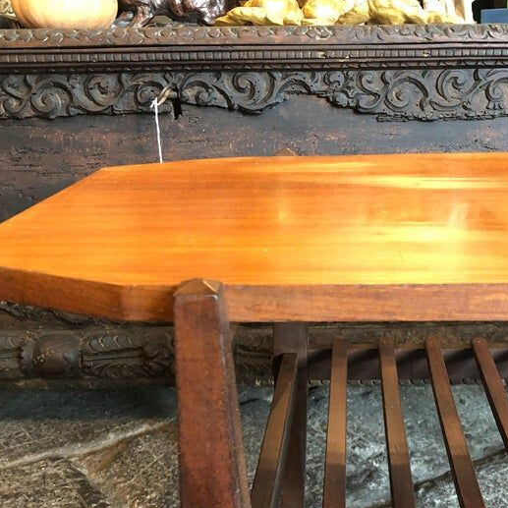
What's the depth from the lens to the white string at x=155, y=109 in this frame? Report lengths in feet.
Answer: 5.0 feet
